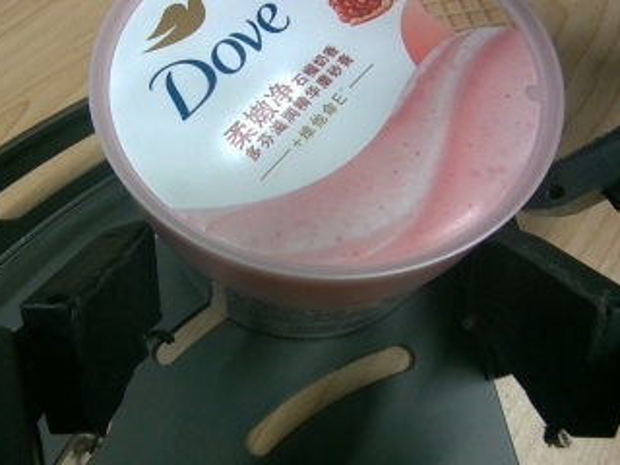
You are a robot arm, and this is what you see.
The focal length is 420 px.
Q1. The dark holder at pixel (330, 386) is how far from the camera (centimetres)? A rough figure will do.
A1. 13 centimetres.

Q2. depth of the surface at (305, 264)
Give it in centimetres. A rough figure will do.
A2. 6 centimetres.

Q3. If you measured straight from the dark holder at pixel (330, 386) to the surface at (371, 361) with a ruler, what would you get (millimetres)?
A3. 15 millimetres.

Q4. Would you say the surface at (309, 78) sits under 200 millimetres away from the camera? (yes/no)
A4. Yes.

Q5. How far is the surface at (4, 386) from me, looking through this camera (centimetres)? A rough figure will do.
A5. 5 centimetres.

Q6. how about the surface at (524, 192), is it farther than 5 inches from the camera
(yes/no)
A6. No.

